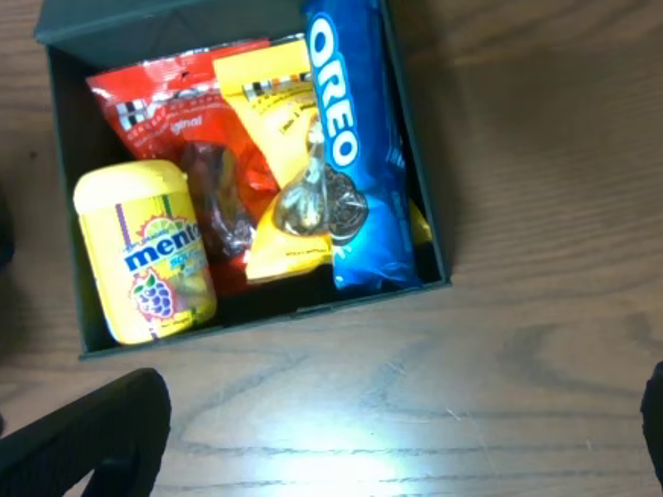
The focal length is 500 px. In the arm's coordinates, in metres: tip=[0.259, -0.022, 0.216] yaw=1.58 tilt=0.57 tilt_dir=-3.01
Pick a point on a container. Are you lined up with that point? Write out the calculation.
Container: at (134, 205)
Going straight down, the gripper lands at: (430, 324)
Offset right in the picture ≈ -0.146 m
Offset up in the picture ≈ 0.062 m
Picture right, in the arm's axes = (cos(yaw), sin(yaw)) = (cos(1.58), sin(1.58)) = (-0.009, 1.000)
Picture up, in the arm's axes = (-sin(yaw), cos(yaw)) = (-1.000, -0.009)
Move = offset right × picture right + offset up × picture up = -0.146 × (-0.009, 1.000) + 0.062 × (-1.000, -0.009) = (-0.061, -0.147) m
Goal = tip + move = (0.259, -0.022) + (-0.061, -0.147) = (0.198, -0.169) m
Distance to move = √((-0.061)² + (-0.147)²) = 0.159 m
Lined up (within 0.02 m)? 0.159 ≥ 0.02, so no
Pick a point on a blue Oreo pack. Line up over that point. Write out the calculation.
Blue Oreo pack: at (373, 262)
Going straight down, the gripper lands at: (430, 324)
Offset right in the picture ≈ -0.026 m
Offset up in the picture ≈ 0.035 m
Picture right, in the arm's axes = (cos(yaw), sin(yaw)) = (cos(1.58), sin(1.58)) = (-0.009, 1.000)
Picture up, in the arm's axes = (-sin(yaw), cos(yaw)) = (-1.000, -0.009)
Move = offset right × picture right + offset up × picture up = -0.026 × (-0.009, 1.000) + 0.035 × (-1.000, -0.009) = (-0.035, -0.026) m
Goal = tip + move = (0.259, -0.022) + (-0.035, -0.026) = (0.224, -0.048) m
Distance to move = √((-0.035)² + (-0.026)²) = 0.044 m
Lined up to begin with (within 0.02 m)? 0.044 ≥ 0.02, so no
